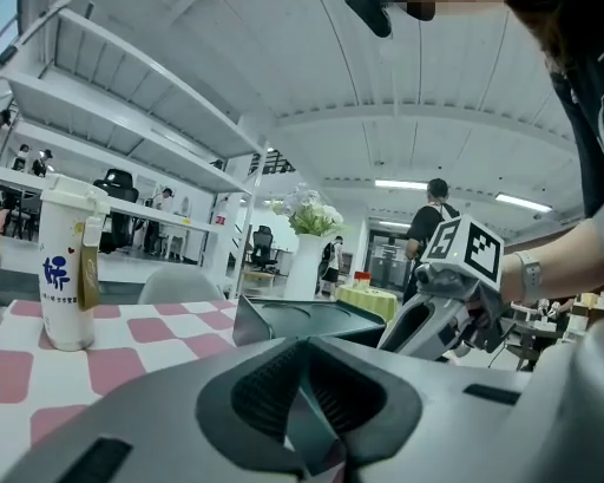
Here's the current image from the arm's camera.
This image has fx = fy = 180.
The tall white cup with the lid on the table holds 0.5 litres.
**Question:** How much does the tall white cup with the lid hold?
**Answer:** The tall white cup with the lid holds 0.5 litres.

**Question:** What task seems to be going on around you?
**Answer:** Someone seems to be using hand-held grippers to handle a dark container at a table.

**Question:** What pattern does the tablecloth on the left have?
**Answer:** Pink and white checks

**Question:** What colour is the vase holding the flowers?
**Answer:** White

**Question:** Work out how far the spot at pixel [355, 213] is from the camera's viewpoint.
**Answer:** around 15.2 ft

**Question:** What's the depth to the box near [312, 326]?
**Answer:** around 0.8 ft

